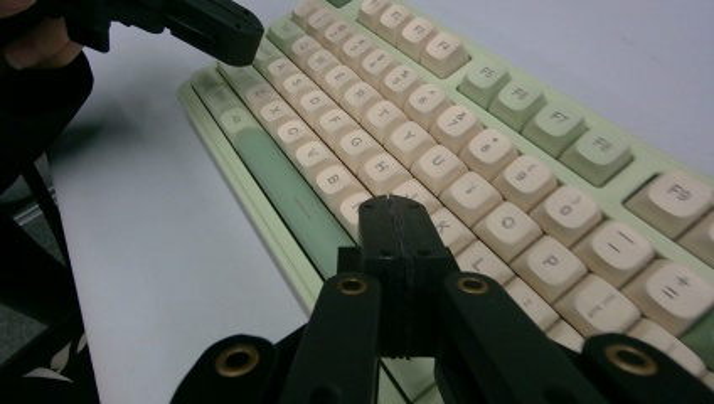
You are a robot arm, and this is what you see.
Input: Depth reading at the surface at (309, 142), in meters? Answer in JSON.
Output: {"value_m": 0.175}
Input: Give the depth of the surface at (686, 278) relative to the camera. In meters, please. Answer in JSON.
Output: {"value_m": 0.109}
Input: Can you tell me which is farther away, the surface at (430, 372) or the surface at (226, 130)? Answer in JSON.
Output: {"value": "surface at (226, 130)"}
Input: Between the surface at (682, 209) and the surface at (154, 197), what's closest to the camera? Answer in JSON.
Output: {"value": "surface at (682, 209)"}
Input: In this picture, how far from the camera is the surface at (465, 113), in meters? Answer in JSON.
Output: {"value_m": 0.158}
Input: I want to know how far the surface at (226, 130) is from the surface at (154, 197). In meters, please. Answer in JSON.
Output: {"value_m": 0.064}
